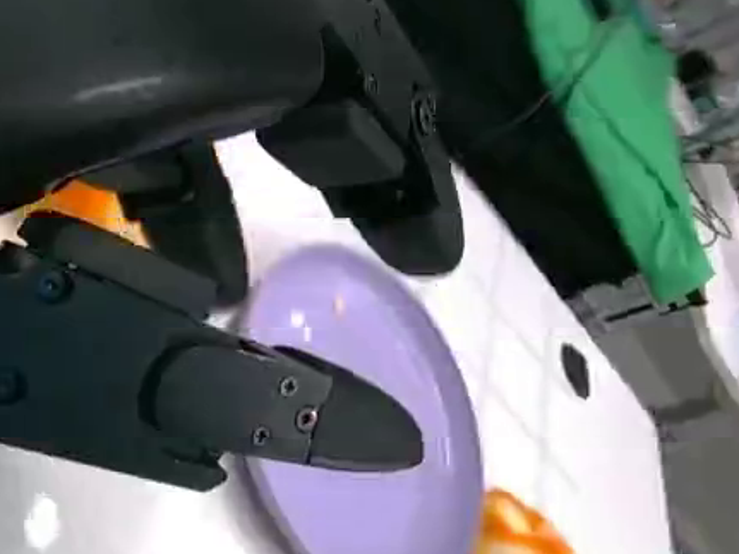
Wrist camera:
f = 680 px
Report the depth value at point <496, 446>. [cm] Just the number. 50.8
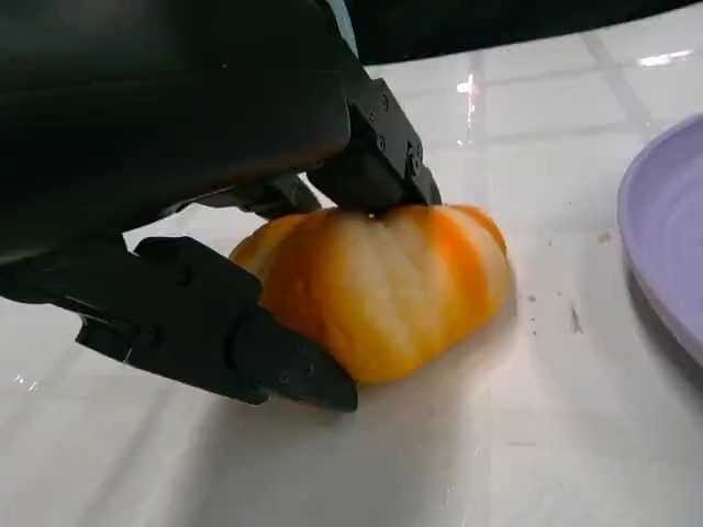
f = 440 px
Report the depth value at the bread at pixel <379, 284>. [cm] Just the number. 12.6
